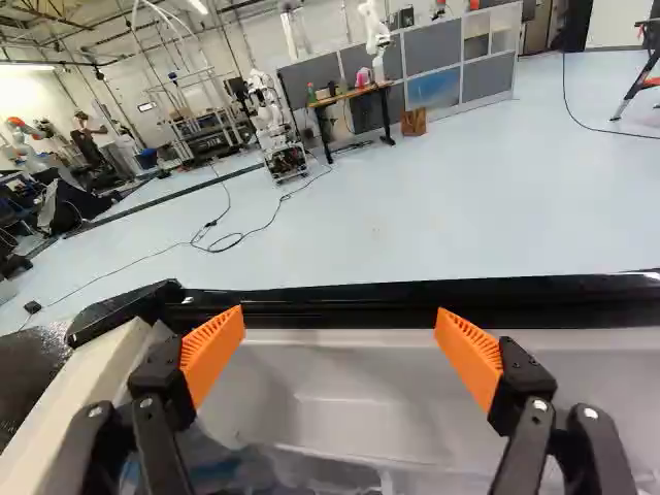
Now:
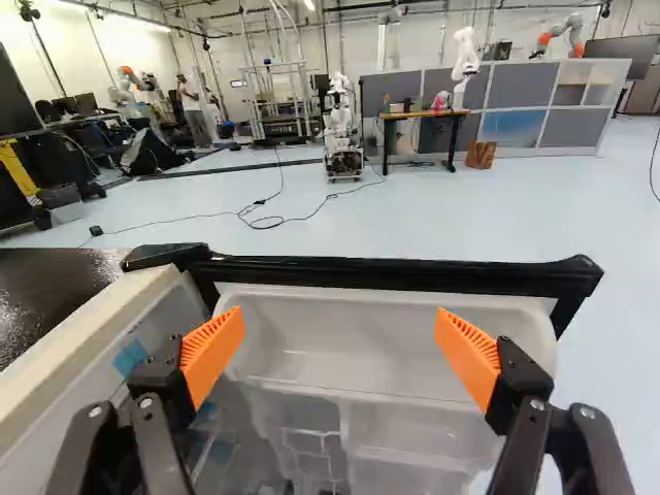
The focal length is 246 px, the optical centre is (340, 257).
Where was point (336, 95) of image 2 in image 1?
[259, 93]
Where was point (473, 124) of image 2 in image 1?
[399, 94]
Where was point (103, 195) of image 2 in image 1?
[29, 265]
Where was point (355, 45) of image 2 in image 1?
[260, 42]
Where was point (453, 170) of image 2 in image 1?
[393, 143]
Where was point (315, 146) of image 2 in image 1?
[250, 153]
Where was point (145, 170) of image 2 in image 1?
[69, 225]
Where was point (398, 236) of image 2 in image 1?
[363, 219]
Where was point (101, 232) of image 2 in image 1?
[39, 307]
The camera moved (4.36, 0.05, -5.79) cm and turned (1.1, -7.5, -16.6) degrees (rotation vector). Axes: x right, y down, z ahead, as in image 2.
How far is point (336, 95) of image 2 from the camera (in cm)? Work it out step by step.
In image 1: (259, 93)
Lens distortion: small
Corrected for the turn = (259, 93) rotated by (-1.1, 7.5, 16.6) degrees = (341, 92)
Disparity in x = 341 - 336 = 5 px, too small to triangulate
Depth by eye ≈ 260.8 cm
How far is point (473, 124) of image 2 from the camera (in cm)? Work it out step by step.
In image 1: (399, 94)
Lens distortion: small
Corrected for the turn = (399, 94) rotated by (-1.1, 7.5, 16.6) degrees = (479, 121)
Disparity in x = 479 - 473 = 6 px, too small to triangulate
Depth by eye ≈ 343.1 cm
